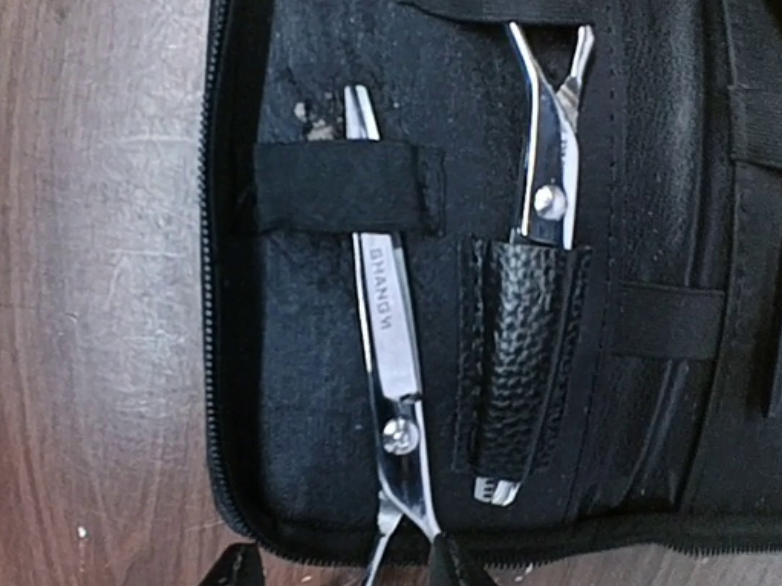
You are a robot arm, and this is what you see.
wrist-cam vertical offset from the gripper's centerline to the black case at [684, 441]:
up: 0.8 cm
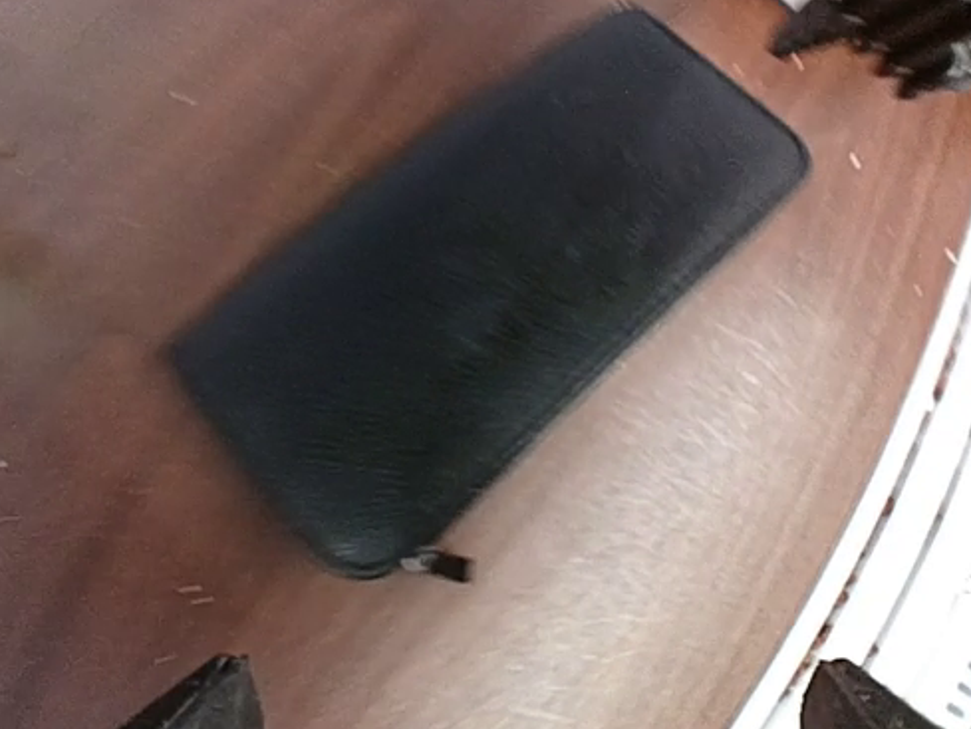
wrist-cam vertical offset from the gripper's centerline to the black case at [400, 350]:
up: 1.1 cm
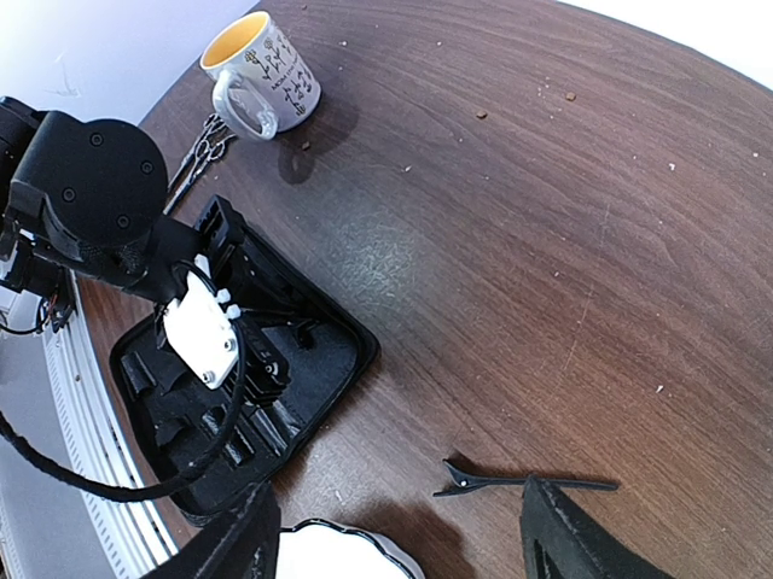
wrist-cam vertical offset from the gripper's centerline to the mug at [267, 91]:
up: 12.1 cm
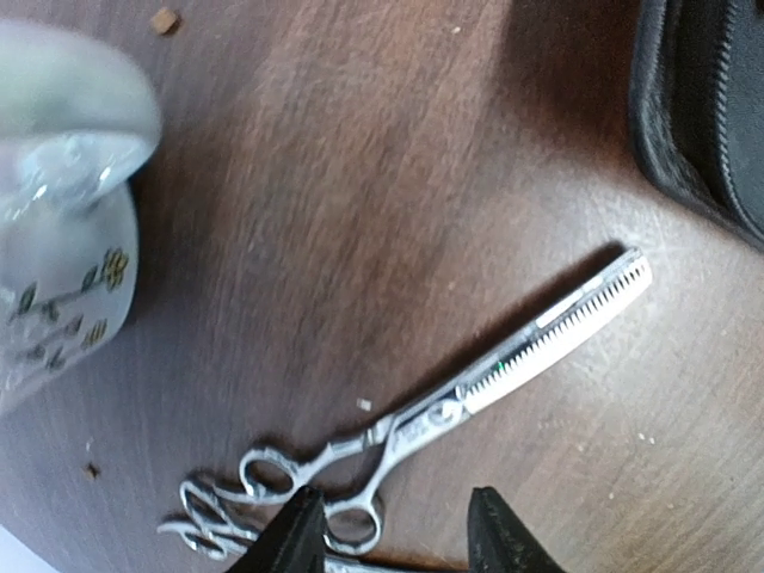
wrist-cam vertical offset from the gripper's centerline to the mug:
up: 9.3 cm
